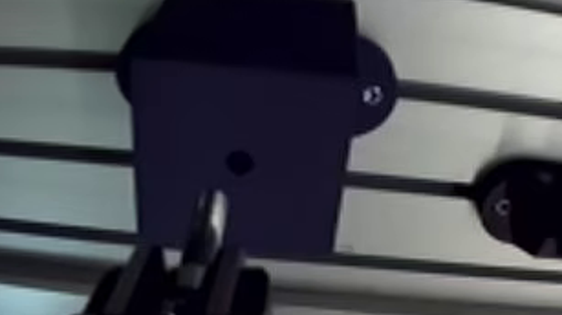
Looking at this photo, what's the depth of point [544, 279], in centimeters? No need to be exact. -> 36
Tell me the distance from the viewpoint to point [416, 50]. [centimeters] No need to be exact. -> 29
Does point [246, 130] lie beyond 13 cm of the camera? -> yep
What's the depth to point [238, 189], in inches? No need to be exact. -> 10
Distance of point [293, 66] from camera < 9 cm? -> nope
